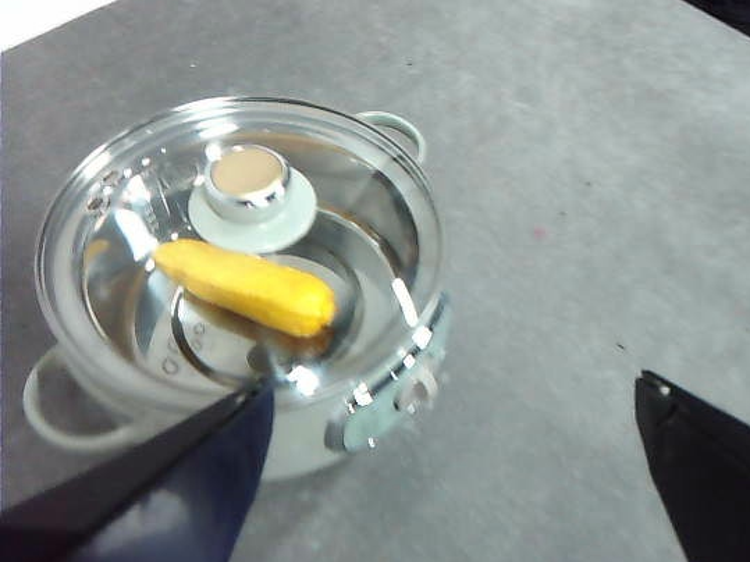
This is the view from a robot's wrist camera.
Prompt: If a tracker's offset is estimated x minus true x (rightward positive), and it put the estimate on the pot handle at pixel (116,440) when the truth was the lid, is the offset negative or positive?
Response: Negative

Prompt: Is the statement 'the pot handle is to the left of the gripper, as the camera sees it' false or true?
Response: True

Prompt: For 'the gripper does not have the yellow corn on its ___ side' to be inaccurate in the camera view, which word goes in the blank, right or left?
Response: Left

